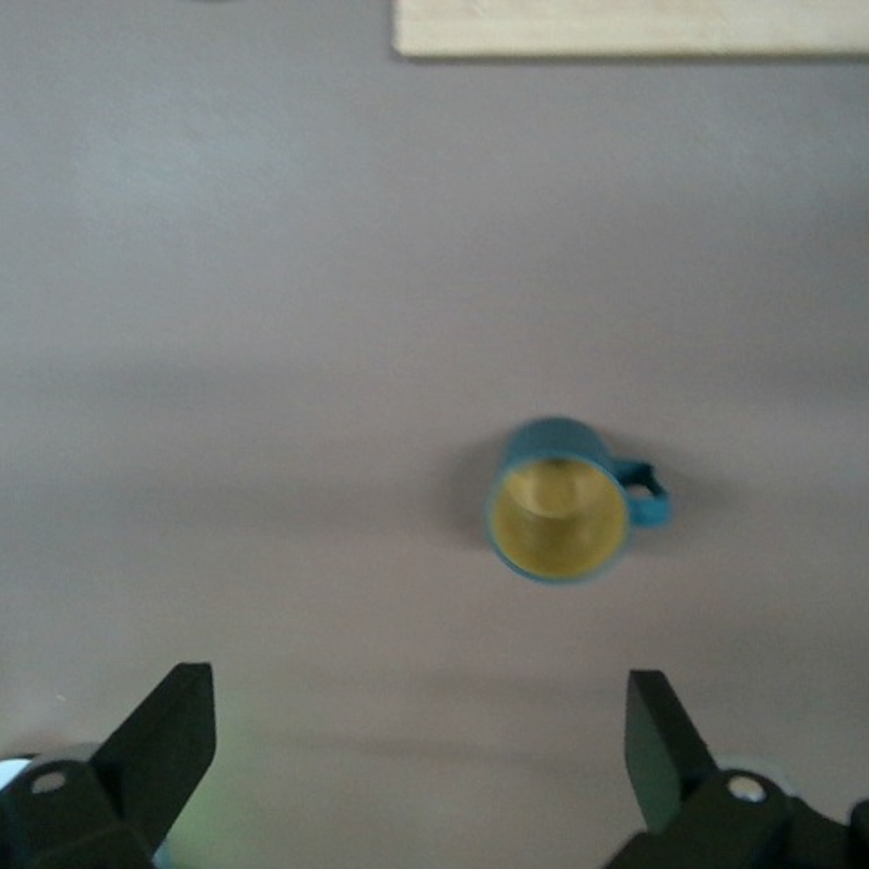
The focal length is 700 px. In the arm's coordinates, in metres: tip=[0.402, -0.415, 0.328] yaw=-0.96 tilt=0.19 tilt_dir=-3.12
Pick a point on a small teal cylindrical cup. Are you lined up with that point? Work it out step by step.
Small teal cylindrical cup: pixel (565, 502)
Going straight down, the gripper lands at: (500, 413)
Gap right in the picture ≈ 0.045 m
Gap up in the picture ≈ -0.060 m
Picture right, in the arm's axes = (cos(yaw), sin(yaw)) = (cos(-0.96), sin(-0.96)) = (0.574, -0.819)
Picture up, in the arm's axes = (-sin(yaw), cos(yaw)) = (0.819, 0.574)
Move = gap right × picture right + gap up × picture up = 0.045 × (0.574, -0.819) + (-0.060) × (0.819, 0.574) = (-0.023, -0.071) m
Target = tip + move = (0.402, -0.415) + (-0.023, -0.071) = (0.379, -0.486) m
Length of the move = √((-0.023)² + (-0.071)²) = 0.075 m
Lined up (within 0.02 m)? 0.075 ≥ 0.02, so no
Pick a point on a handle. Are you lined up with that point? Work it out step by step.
Handle: pixel (650, 511)
Going straight down, the gripper lands at: (500, 413)
Gap right in the picture ≈ 0.092 m
Gap up in the picture ≈ -0.040 m
Picture right, in the arm's axes = (cos(yaw), sin(yaw)) = (cos(-0.96), sin(-0.96)) = (0.574, -0.819)
Picture up, in the arm's axes = (-sin(yaw), cos(yaw)) = (0.819, 0.574)
Move = gap right × picture right + gap up × picture up = 0.092 × (0.574, -0.819) + (-0.040) × (0.819, 0.574) = (0.020, -0.098) m
Target = tip + move = (0.402, -0.415) + (0.020, -0.098) = (0.422, -0.513) m
Length of the move = √(0.020² + (-0.098)²) = 0.100 m
Lined up (within 0.02 m)? 0.100 ≥ 0.02, so no
